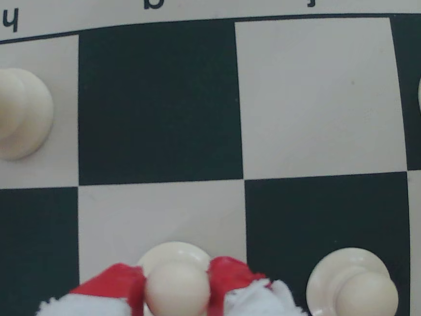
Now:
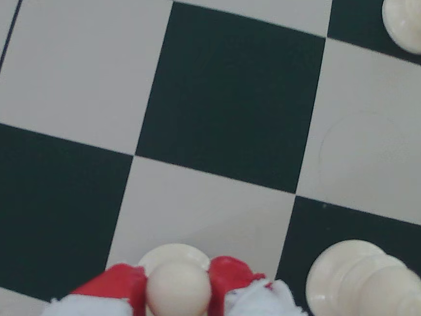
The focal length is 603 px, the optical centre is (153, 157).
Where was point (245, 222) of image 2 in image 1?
out of view
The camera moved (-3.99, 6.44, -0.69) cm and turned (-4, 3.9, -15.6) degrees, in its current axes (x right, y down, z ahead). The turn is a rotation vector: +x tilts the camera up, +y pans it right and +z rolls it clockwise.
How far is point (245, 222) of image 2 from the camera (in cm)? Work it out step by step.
In image 1: out of view, so can't triangulate
Depth ≈ 13.2 cm
